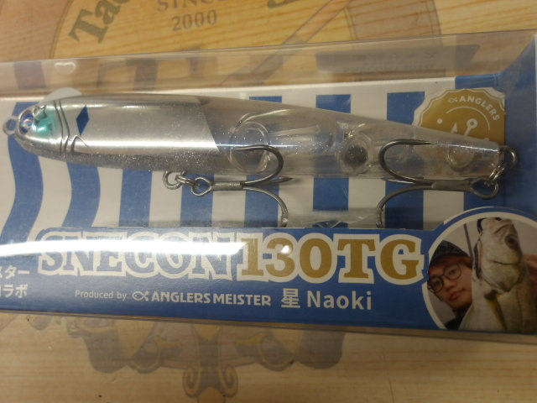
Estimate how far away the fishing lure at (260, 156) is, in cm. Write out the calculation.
Edges: (3, 123), (495, 195)
Actual size ≈ 12.9 cm
Apparent size = √((495 - 3)² + (195 - 123)²) = 497 px
Focal length ≈ 420 px
Distance from the camera = focal length · actual size / apparent size = 420 · 12.9 / 497 = 10.9 cm
